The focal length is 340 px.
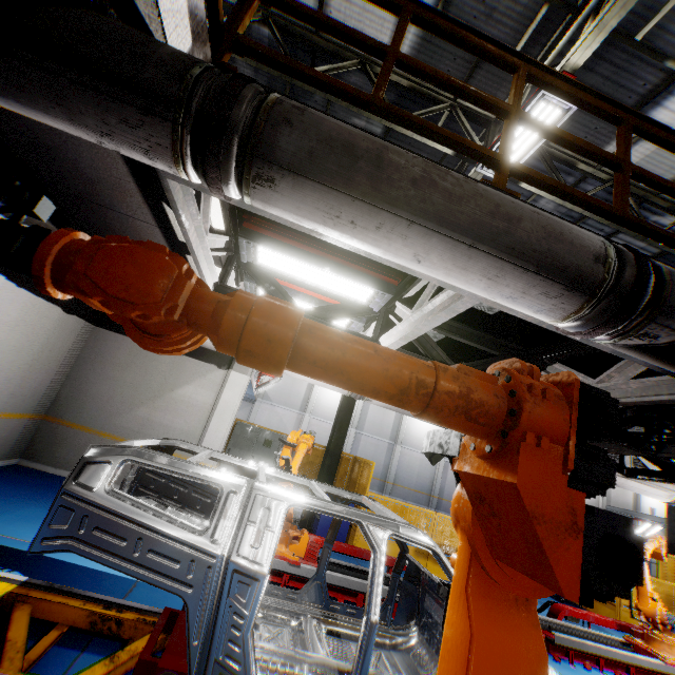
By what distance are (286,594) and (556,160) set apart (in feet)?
29.3

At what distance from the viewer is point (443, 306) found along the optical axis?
2.53 metres

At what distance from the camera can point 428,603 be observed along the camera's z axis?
3980 millimetres

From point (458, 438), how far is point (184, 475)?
2.30 meters

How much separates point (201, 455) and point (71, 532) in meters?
1.19

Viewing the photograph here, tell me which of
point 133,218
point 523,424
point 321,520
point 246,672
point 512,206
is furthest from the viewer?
point 321,520

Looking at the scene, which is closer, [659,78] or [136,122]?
[136,122]

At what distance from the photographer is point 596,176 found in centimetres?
705

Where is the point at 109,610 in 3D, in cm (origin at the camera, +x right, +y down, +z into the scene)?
(-222, 265, 328)

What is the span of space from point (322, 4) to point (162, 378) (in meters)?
8.22

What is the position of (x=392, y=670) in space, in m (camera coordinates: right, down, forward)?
(0.58, 3.50, 3.55)

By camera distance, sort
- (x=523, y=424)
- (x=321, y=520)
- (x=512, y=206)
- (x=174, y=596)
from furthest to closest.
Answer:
(x=321, y=520), (x=174, y=596), (x=512, y=206), (x=523, y=424)

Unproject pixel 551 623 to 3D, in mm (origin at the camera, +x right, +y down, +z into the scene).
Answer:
(4356, 5840, 6883)

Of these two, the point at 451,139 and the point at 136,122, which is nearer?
the point at 136,122

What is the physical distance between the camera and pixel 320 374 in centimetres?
82

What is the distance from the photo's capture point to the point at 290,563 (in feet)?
17.9

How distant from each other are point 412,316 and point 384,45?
2016 mm

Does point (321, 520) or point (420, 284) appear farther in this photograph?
point (321, 520)

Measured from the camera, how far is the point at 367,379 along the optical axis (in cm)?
81

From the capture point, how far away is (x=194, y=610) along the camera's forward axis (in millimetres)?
2281

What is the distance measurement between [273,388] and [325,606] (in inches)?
920

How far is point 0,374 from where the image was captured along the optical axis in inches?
237

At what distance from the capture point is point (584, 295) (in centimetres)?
162
